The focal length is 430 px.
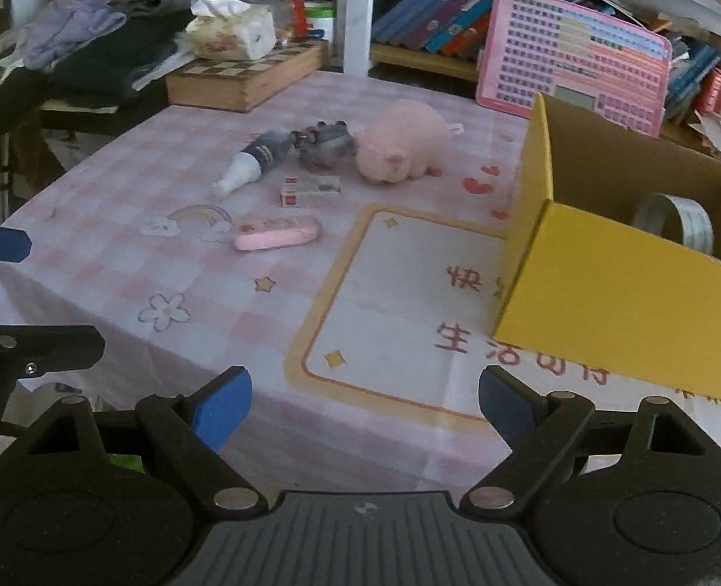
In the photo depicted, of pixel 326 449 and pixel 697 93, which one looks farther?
pixel 697 93

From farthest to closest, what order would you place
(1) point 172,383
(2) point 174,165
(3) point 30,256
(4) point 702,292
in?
(2) point 174,165 → (3) point 30,256 → (1) point 172,383 → (4) point 702,292

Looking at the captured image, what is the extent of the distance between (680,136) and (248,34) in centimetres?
74.2

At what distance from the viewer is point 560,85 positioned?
22.84 inches

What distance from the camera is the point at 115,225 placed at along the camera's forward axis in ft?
1.186

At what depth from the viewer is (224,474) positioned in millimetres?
63

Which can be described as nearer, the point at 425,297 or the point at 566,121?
the point at 425,297

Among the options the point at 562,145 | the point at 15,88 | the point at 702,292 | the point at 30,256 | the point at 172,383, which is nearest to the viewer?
the point at 702,292

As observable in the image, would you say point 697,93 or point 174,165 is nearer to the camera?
point 174,165

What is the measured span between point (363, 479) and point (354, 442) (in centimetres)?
3.9

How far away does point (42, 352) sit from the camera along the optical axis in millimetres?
124

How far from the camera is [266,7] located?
561mm

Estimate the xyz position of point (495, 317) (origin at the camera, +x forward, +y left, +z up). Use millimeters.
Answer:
(313, -100, -19)

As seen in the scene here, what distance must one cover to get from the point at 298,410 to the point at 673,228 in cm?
36.1

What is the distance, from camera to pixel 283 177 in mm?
430

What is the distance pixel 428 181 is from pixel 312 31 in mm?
484

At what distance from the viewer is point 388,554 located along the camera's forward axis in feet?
0.148

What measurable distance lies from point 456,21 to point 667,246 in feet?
2.075

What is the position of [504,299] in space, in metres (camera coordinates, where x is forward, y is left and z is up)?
(0.275, -0.094, -0.005)

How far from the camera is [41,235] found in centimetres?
34.5

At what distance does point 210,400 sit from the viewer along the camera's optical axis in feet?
0.331

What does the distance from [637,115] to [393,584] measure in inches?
29.75

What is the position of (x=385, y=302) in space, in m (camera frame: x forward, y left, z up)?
(0.319, -0.018, -0.007)
